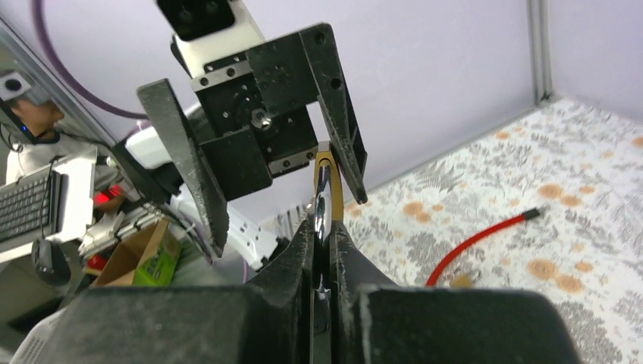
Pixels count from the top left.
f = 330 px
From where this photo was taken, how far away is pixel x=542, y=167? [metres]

approx. 0.675 m

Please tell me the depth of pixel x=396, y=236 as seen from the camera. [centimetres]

approx. 69.9 cm

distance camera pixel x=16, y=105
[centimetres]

approx. 62.0 cm

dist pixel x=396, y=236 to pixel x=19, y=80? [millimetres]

approx. 807 mm

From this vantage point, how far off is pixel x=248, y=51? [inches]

approx. 8.7 in

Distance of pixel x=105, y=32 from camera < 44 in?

yes

